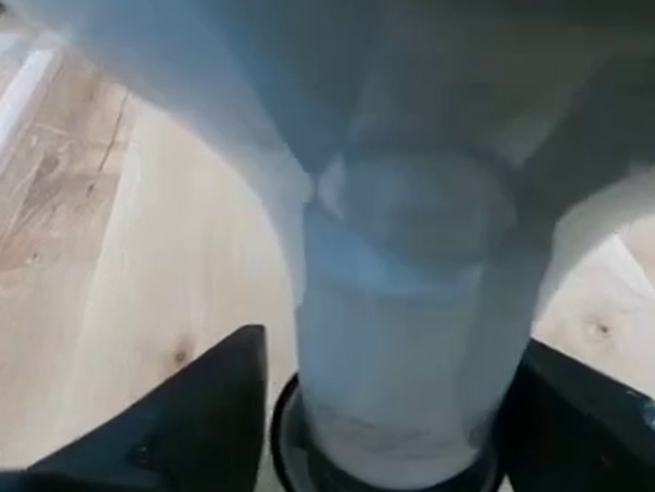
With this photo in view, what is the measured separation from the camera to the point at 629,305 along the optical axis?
0.750ft

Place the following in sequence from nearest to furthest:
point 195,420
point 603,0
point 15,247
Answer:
point 603,0
point 195,420
point 15,247

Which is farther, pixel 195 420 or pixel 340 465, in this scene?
pixel 340 465

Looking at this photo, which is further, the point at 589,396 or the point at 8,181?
the point at 8,181

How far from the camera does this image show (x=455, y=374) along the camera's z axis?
78 mm

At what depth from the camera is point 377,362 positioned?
3.05 inches

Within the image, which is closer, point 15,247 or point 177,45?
point 177,45

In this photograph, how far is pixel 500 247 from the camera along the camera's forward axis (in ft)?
0.213

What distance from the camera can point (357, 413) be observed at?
0.085 metres

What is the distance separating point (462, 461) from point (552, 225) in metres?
0.047

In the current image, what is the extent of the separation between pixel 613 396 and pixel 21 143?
0.327 metres

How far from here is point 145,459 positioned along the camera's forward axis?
2.37 inches

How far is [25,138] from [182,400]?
0.304m

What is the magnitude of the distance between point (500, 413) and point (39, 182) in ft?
0.883

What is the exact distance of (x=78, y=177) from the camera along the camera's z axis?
29.8cm

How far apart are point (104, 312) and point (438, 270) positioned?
7.55 inches

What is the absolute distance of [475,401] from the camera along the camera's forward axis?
0.085 metres

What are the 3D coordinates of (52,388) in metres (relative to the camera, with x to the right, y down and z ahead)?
(-0.094, 0.049, 0.205)

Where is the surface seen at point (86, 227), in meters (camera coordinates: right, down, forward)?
(-0.108, -0.008, 0.269)

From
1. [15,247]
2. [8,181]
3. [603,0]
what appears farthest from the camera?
[8,181]

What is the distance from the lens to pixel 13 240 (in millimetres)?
263

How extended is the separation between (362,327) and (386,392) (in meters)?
0.012

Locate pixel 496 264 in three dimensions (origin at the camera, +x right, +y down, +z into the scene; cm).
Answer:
(1.9, 0.2, 6.7)
